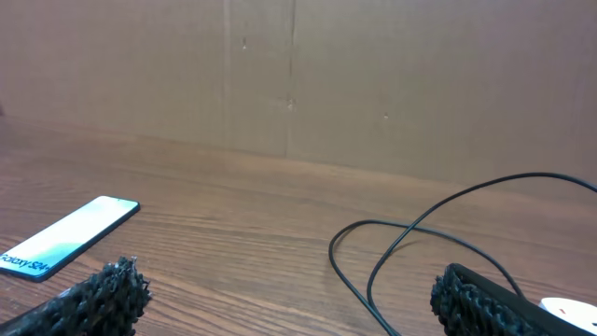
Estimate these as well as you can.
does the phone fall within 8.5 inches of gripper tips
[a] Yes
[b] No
b

